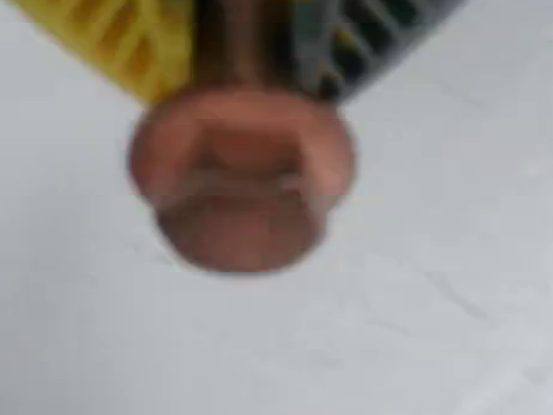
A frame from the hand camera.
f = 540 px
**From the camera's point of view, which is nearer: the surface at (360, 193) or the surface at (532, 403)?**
the surface at (360, 193)

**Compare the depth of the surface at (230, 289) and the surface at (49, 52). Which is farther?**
the surface at (230, 289)

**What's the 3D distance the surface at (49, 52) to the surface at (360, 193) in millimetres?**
111 mm

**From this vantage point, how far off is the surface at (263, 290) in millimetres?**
198 mm

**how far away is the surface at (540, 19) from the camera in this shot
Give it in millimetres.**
190 mm

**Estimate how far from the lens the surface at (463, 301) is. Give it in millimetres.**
212 mm

